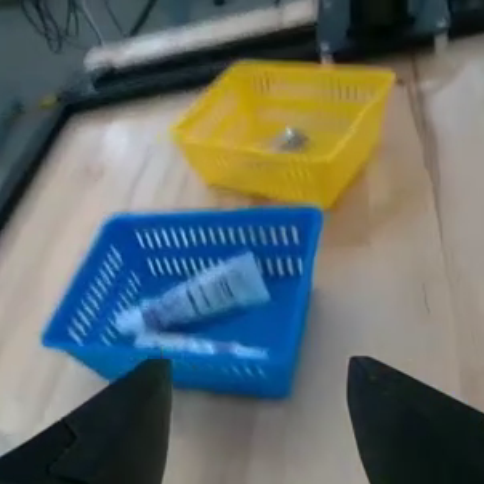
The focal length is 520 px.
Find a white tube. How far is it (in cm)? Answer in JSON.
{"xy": [223, 289], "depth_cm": 33.7}
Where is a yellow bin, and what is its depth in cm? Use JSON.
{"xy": [270, 101], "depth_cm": 46.2}
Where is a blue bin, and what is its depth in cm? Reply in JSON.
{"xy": [153, 249], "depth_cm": 37.1}
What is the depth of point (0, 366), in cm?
38.1
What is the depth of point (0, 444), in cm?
33.4
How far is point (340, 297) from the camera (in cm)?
33.4
